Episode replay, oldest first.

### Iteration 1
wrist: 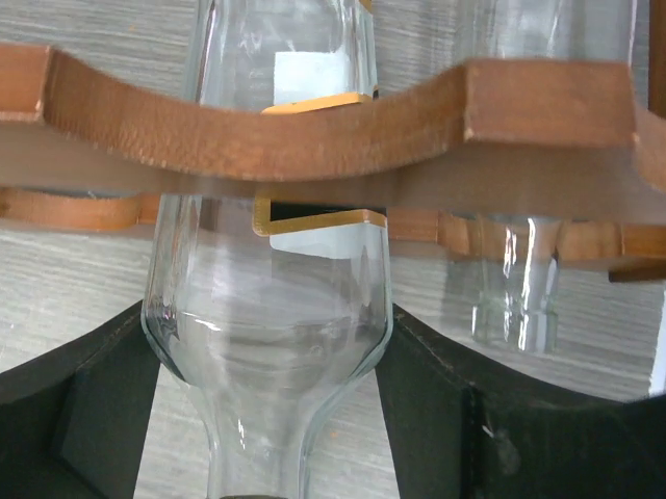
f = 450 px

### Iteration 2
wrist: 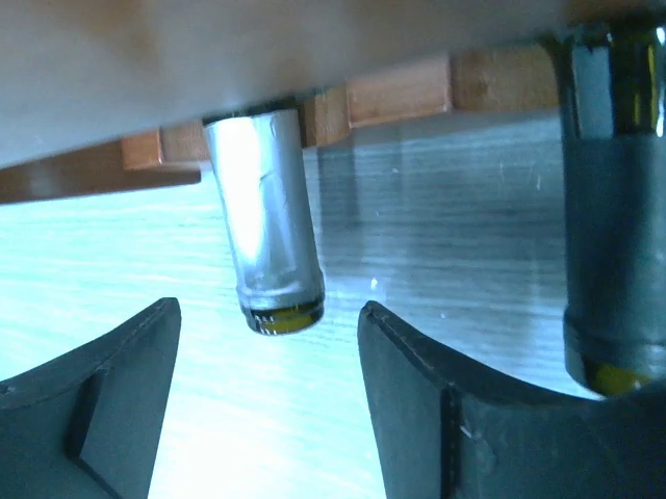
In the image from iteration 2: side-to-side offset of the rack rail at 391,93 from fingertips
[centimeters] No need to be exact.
3 cm right
